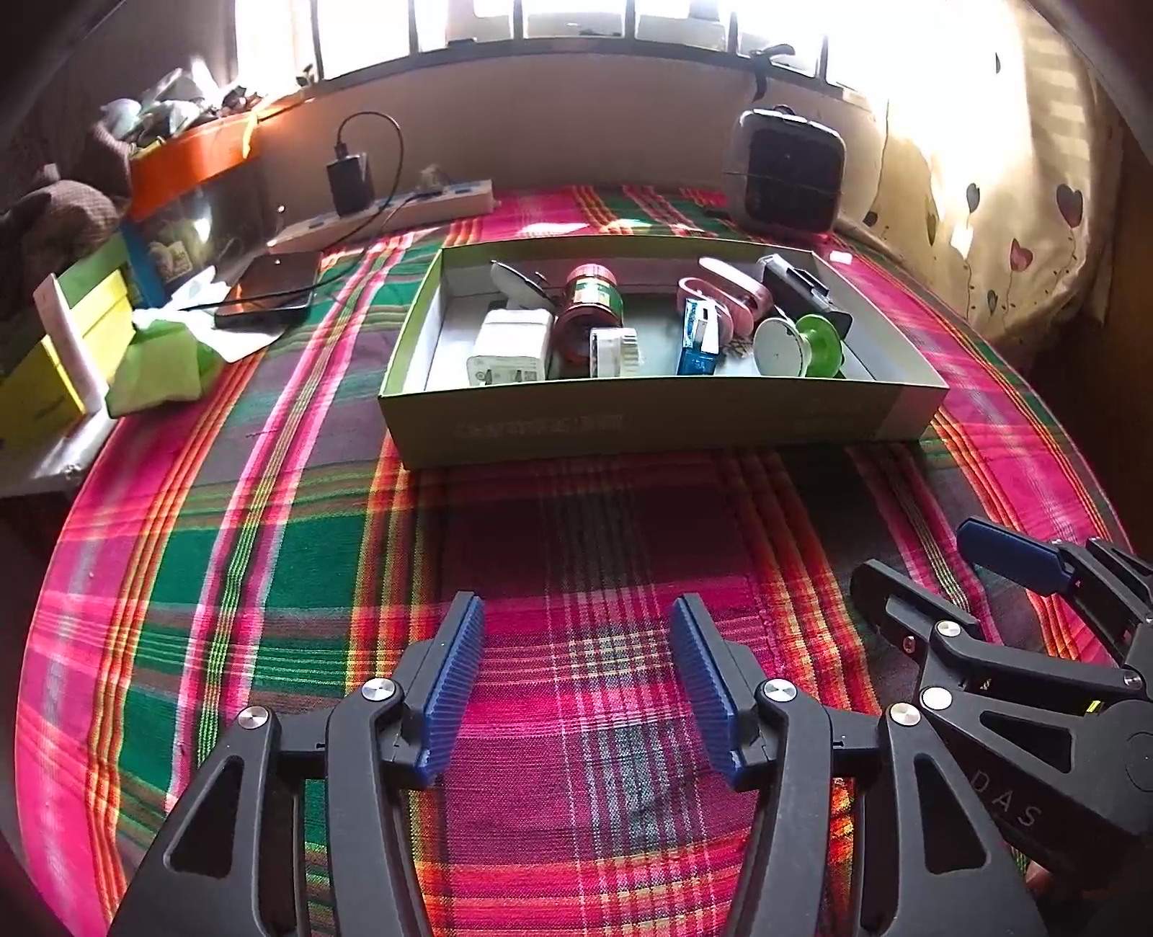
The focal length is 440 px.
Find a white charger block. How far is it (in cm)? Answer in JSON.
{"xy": [510, 349], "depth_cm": 17.3}
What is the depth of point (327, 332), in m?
0.237
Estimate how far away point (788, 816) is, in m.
0.045
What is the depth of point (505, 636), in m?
0.122
